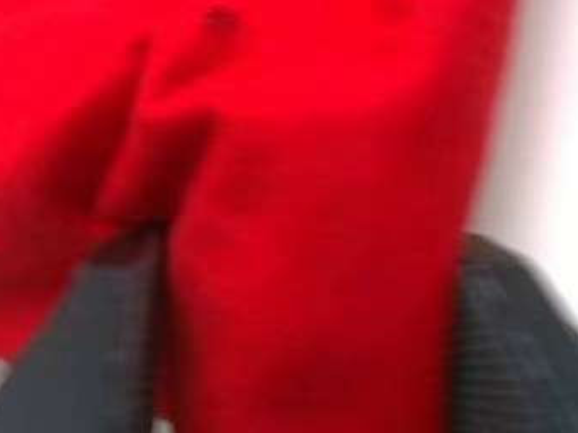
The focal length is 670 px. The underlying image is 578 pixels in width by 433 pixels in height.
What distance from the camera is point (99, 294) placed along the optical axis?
0.068m

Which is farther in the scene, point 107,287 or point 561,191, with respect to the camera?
point 561,191

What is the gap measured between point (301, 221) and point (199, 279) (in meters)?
0.013

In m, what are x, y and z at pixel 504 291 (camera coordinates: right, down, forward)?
(0.022, 0.008, 0.073)

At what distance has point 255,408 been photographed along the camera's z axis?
0.076 m

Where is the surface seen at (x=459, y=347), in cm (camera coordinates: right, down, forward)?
(1.8, 1.4, 7.5)

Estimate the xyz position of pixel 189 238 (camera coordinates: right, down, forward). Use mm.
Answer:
(-12, 3, 77)

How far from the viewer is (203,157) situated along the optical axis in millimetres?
79

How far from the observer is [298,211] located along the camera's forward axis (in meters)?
0.075

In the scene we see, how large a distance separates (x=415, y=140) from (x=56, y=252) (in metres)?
0.048

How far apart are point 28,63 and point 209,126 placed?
3.3 cm

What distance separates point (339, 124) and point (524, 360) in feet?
0.100

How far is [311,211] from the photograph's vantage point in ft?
0.247

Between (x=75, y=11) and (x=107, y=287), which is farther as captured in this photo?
(x=75, y=11)

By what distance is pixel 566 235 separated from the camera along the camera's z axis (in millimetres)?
97

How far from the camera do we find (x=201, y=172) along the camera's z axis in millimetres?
78

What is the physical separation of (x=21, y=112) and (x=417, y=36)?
0.052 m

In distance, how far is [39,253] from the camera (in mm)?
88

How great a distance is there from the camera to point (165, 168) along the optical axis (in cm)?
8.0
